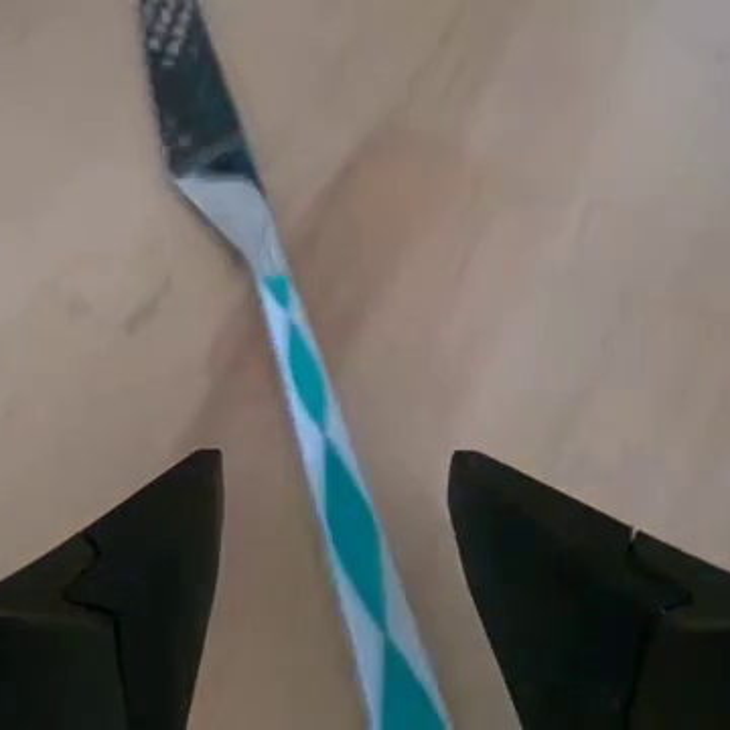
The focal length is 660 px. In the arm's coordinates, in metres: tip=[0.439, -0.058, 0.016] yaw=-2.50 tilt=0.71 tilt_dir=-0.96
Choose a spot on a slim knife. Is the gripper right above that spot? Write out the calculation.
Slim knife: pixel (307, 386)
Going straight down, the gripper lands at: (334, 498)
Error right in the picture ≈ -0.005 m
Error up in the picture ≈ 0.022 m
Picture right, in the arm's axes = (cos(yaw), sin(yaw)) = (cos(-2.50), sin(-2.50)) = (-0.801, -0.598)
Picture up, in the arm's axes = (-sin(yaw), cos(yaw)) = (0.598, -0.801)
Move = error right × picture right + error up × picture up = -0.005 × (-0.801, -0.598) + 0.022 × (0.598, -0.801) = (0.017, -0.015) m
New position = tip + move = (0.439, -0.058) + (0.017, -0.015) = (0.456, -0.073) m
Length of the move = √(0.017² + (-0.015)²) = 0.023 m
Lined up (within 0.02 m)? 0.023 ≥ 0.02, so no
